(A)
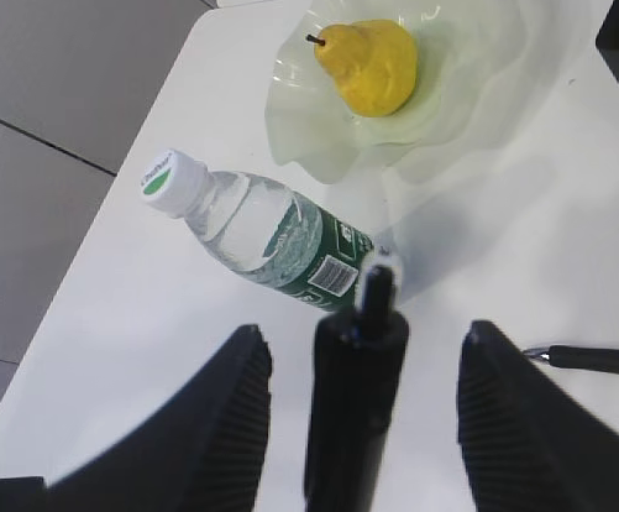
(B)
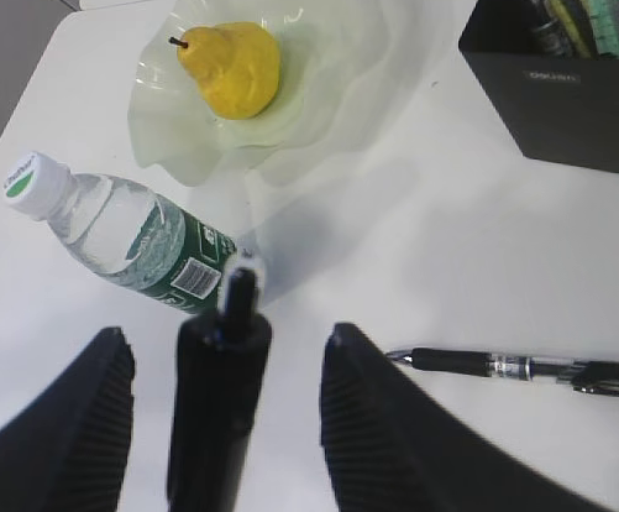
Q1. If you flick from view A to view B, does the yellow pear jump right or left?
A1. Left.

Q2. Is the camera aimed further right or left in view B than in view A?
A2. Right.

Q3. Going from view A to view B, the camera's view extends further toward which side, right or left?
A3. Right.

